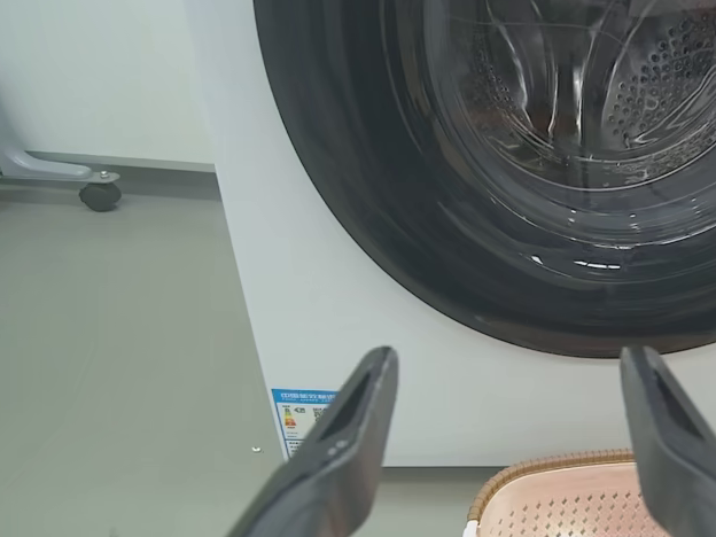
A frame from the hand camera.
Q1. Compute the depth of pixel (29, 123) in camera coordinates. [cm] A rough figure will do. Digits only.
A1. 134

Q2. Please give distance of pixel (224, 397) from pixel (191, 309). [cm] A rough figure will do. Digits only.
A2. 22

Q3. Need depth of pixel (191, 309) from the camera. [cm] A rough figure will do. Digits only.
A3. 98

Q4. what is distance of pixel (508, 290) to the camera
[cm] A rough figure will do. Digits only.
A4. 44

